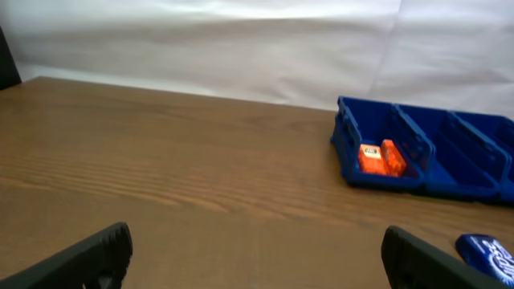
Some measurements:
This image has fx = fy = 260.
fingers to the tray at pixel (426, 172) how far
Reply in plain English. -> Measured from the fingertips, the tray at pixel (426, 172) is 345 mm away.
Forward gap along the gripper's axis between gripper tips and the blue candy at pixel (490, 257)? Reply in plain English. -> The axial distance from the jaws to the blue candy at pixel (490, 257) is 132 mm.
Where is the blue candy at pixel (490, 257) left-right relative to the gripper fingers, and how far? Reply in plain English. -> Relative to the jaws, the side-to-side position of the blue candy at pixel (490, 257) is 239 mm right.
